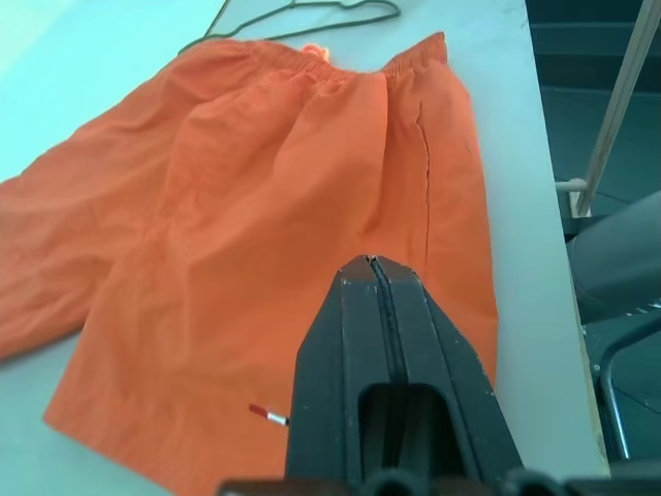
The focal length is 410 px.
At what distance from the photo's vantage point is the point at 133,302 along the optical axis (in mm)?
269

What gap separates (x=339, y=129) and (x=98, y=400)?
0.761 feet

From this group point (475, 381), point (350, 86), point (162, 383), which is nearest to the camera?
point (475, 381)

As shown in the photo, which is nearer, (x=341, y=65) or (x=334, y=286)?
(x=334, y=286)

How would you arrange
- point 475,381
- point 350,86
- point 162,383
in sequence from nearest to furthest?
1. point 475,381
2. point 162,383
3. point 350,86

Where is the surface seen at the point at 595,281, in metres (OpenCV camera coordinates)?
(0.276, 0.035, 0.420)

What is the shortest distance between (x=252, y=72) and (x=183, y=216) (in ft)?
0.57

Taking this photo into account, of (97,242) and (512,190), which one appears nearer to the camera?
(512,190)

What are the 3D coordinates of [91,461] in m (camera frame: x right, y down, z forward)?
(-0.136, 0.121, 0.226)

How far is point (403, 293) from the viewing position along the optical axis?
0.241 feet

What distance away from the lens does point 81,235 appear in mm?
346

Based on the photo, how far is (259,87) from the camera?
1.174 feet

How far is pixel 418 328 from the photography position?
0.07 metres

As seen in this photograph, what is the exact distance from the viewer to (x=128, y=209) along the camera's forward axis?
0.35 metres

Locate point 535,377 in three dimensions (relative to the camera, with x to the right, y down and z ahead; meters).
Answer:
(0.094, 0.059, 0.185)

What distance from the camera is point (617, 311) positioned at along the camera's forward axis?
1.406 ft

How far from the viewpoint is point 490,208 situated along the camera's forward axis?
0.25 m

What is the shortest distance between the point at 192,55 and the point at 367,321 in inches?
16.42

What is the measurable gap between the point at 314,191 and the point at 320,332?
0.676 ft

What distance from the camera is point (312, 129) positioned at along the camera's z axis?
0.31 metres

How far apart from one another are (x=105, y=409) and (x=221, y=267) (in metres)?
0.10

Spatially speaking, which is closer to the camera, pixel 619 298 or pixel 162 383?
pixel 162 383

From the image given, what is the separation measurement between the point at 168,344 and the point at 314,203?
12.5cm
